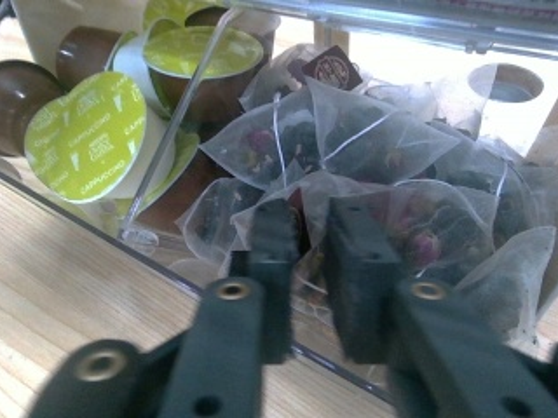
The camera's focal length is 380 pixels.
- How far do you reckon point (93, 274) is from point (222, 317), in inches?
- 7 inches.
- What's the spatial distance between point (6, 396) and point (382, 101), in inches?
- 8 inches.
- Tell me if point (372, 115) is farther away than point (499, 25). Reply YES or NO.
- YES.
